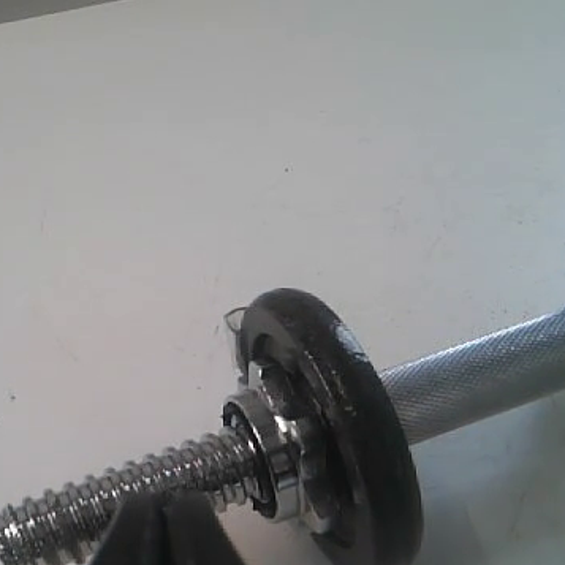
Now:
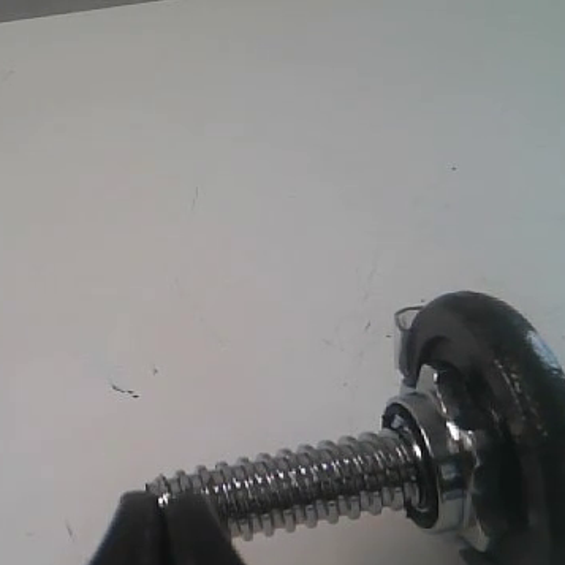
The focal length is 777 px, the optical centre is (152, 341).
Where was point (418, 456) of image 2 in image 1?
[253, 451]
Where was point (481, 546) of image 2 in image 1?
[319, 529]
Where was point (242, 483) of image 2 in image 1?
[87, 501]
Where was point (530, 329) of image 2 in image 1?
[335, 319]
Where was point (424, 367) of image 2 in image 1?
[251, 365]
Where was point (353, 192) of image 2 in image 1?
[197, 200]
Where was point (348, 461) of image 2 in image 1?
[189, 465]
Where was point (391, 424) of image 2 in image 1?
[230, 423]
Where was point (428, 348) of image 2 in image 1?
[258, 346]
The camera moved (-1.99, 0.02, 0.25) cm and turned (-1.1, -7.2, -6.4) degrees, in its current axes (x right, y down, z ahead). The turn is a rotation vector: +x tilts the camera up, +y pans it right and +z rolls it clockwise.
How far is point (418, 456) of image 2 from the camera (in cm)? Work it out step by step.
Match in image 1: (253, 451)
Lens distortion: small
With the camera's turn undone = (253, 451) rotated by (1.1, 7.2, 6.4) degrees = (341, 455)
Shift in x = 341 - 418 = -77 px
Pixels from centre = 341 - 152 = 189 px
Depth = (focal length * move right - pixels from centre * move ahead) / shift = (777 * (-1.99) - 189 * 0.25) / (-77) = (-1546.23 - 47.25) / (-77) = -1593.48 / (-77) = 20.7 cm
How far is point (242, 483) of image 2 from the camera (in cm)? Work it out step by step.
Match in image 1: (87, 501)
Lens distortion: small
With the camera's turn undone = (87, 501) rotated by (1.1, 7.2, 6.4) degrees = (168, 482)
Shift in x = 168 - 242 = -74 px
Pixels from centre = 168 - 152 = 16 px
Depth = (focal length * move right - pixels from centre * move ahead) / shift = (777 * (-1.99) - 16 * 0.25) / (-74) = (-1546.23 - 4) / (-74) = -1550.23 / (-74) = 20.9 cm
